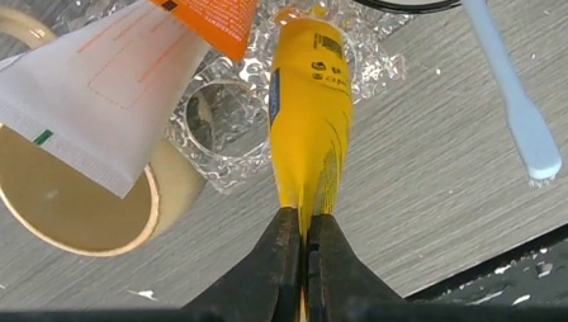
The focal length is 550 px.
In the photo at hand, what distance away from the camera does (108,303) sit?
0.433 meters

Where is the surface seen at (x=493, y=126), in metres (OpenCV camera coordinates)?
(0.119, -0.020, 0.305)

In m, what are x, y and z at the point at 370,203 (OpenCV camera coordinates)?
(0.055, 0.027, 0.345)

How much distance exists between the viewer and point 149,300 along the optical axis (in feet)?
1.388

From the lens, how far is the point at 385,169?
13.02 inches

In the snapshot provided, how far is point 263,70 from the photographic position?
8.87 inches

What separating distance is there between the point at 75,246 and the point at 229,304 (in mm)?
219

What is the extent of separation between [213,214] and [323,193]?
8.82 inches

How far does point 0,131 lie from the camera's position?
0.831 feet

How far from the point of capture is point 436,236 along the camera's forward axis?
1.144ft

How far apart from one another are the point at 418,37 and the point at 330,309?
23.6 centimetres

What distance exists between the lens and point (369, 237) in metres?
0.358

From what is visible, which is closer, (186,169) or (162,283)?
(186,169)

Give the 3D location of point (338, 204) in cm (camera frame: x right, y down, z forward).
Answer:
(3.6, 2.8, 34.9)

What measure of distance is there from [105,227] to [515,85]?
213 mm

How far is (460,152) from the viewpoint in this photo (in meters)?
0.317

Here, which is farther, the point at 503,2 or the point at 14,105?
the point at 503,2

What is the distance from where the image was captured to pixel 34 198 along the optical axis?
0.283 m

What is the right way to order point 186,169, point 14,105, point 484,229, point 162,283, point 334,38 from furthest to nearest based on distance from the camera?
point 162,283 → point 484,229 → point 186,169 → point 334,38 → point 14,105

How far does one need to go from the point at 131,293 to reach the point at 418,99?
0.860 feet

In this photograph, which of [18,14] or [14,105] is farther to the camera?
[18,14]

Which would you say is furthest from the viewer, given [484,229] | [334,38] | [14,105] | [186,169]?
[484,229]

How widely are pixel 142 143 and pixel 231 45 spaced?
39 mm
